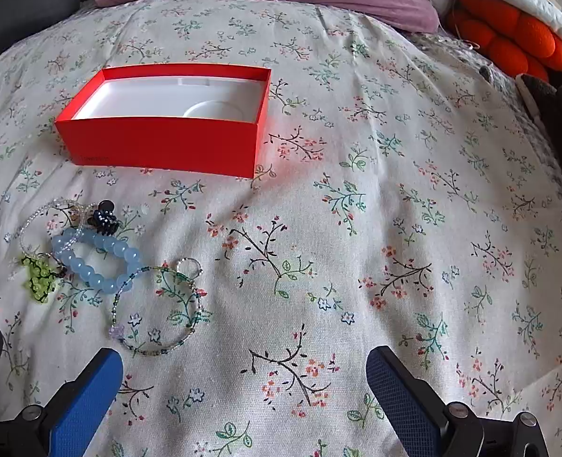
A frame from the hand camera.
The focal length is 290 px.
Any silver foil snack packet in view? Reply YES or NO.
NO
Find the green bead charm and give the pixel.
(39, 281)
